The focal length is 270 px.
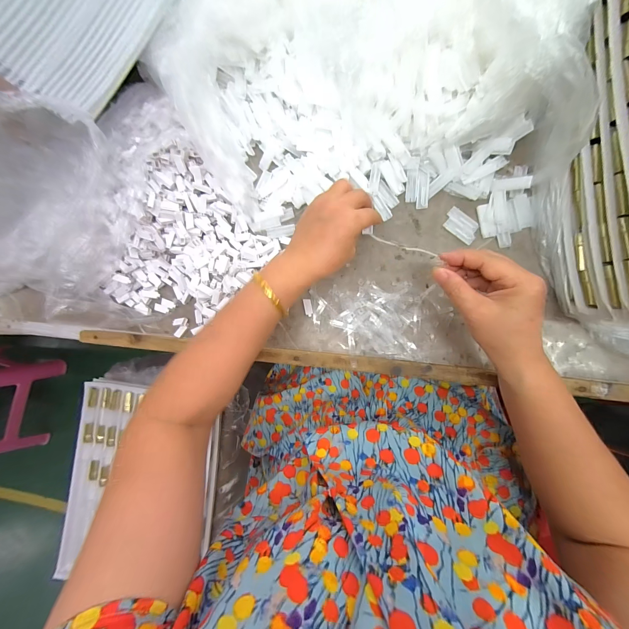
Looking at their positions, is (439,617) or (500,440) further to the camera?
(500,440)

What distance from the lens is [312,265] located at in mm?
278

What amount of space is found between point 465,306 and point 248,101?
39.7 cm

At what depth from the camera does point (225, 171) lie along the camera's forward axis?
1.179ft

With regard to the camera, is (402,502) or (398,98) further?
(398,98)

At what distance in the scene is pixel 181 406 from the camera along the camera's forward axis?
25.5cm

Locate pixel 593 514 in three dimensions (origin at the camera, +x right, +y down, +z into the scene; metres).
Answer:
(0.247, 0.177, 0.241)

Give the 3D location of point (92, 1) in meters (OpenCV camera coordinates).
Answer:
(-0.246, -0.347, 0.302)

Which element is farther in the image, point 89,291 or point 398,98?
point 89,291

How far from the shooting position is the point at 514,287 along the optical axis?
23.3 cm

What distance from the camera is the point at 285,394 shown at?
1.369ft

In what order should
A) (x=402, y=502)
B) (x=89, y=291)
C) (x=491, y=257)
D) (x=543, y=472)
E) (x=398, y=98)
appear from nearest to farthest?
(x=402, y=502) < (x=491, y=257) < (x=543, y=472) < (x=398, y=98) < (x=89, y=291)

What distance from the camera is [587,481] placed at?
24.4 centimetres

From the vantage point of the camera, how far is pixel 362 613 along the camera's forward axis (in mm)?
157

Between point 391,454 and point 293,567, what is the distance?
0.133 metres

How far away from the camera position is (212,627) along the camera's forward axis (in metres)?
0.154

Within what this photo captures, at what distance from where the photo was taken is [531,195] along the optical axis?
331mm

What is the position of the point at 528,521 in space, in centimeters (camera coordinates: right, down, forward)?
(25.4, 24.6, 32.4)

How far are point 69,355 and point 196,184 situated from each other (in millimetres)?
1363

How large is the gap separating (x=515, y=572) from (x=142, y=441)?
29.8 centimetres

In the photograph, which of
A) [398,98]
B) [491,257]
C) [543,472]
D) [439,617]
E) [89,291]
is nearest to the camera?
[439,617]

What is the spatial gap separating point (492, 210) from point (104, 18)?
0.506 meters

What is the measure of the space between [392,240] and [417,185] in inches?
2.94
